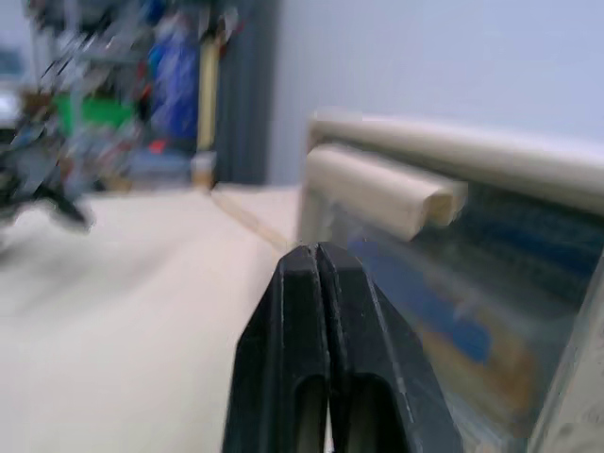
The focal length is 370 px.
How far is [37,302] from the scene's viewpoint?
37.4 centimetres

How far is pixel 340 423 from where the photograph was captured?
6.2 centimetres

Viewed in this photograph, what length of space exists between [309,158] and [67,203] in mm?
246

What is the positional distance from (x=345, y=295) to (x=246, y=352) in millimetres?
20

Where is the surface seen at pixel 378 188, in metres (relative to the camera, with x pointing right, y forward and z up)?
(0.042, 0.192, 0.019)

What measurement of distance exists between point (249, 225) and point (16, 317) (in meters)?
0.356

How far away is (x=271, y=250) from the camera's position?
537mm

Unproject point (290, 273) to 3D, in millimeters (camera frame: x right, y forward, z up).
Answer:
(-1, 75, -10)

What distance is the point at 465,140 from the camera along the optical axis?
0.202m

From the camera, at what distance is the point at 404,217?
174mm

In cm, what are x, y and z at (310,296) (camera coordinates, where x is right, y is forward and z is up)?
(0.2, 6.9, -1.3)

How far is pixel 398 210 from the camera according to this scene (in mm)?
177

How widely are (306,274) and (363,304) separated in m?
0.014

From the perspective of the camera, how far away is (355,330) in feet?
0.204

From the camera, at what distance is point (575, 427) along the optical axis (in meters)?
0.162

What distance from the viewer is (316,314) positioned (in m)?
0.065
